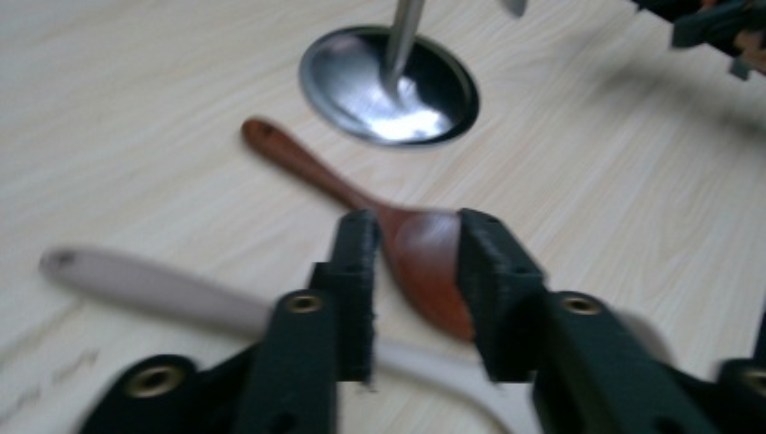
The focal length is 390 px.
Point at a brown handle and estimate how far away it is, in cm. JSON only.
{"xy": [266, 140], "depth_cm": 24.8}
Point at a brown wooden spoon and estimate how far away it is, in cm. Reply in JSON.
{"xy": [421, 230], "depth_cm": 23.0}
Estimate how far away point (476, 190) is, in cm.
27.5
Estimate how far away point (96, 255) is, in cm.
18.7
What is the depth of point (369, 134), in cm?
27.9
